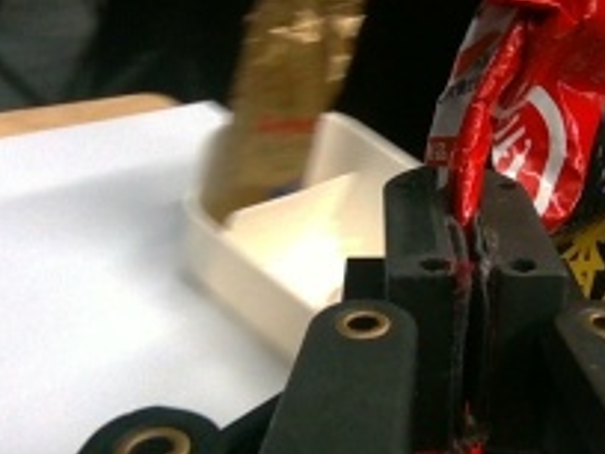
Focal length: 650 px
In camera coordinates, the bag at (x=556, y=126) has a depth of 5.0 inches.
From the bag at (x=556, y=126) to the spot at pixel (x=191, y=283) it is 12.4 inches.
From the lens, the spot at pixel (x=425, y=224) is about 3.6 inches away.
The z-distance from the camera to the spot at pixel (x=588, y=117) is 5.1 inches.
